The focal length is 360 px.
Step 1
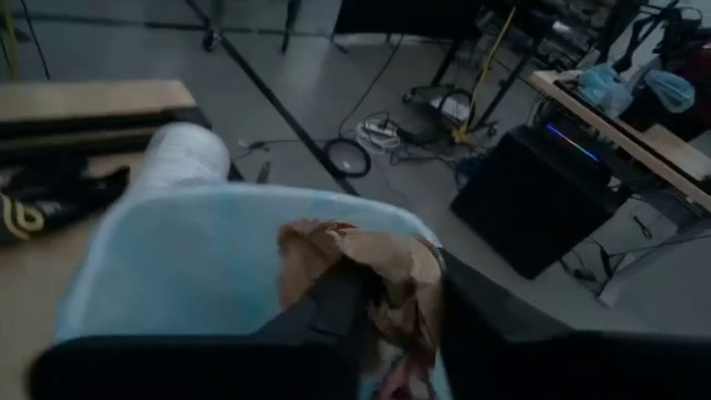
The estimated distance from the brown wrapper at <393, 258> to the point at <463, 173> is two hundred twenty-nine centimetres.
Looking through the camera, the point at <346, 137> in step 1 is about two hundred fifteen centimetres away.
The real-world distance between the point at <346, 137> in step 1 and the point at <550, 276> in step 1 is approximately one hundred forty-one centimetres.
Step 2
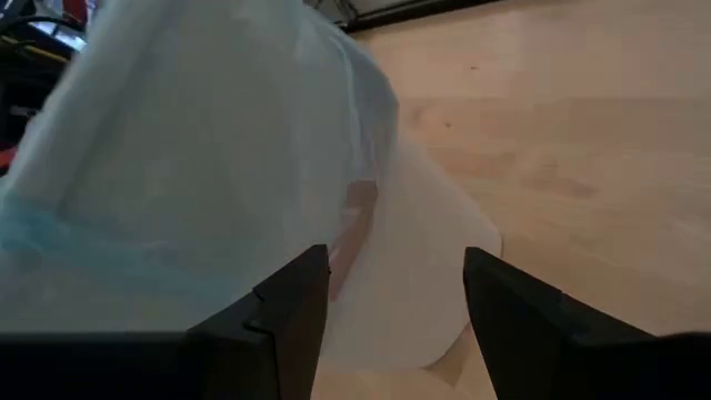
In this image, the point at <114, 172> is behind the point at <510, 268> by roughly three centimetres.
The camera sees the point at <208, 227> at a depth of fourteen centimetres.
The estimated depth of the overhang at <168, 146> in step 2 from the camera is thirteen centimetres.
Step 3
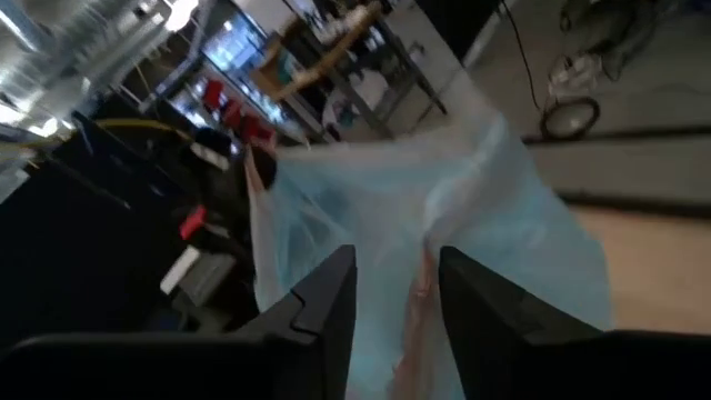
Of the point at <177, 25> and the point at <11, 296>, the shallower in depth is the point at <11, 296>.
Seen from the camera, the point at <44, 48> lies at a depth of three hundred eleven centimetres.
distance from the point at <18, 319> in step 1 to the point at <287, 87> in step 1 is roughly two hundred twelve centimetres
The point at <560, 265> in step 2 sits twenty-six centimetres from the camera.
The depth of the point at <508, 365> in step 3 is six centimetres.
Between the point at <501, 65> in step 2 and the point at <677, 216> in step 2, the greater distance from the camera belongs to the point at <501, 65> in step 2.
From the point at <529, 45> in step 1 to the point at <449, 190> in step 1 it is one hundred sixteen centimetres.
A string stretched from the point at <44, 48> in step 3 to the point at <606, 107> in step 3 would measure four hundred twenty-five centimetres.
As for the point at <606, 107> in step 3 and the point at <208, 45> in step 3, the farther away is the point at <208, 45> in step 3.
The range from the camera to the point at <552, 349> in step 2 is six centimetres.
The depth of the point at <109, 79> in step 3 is three hundred ninety-seven centimetres.
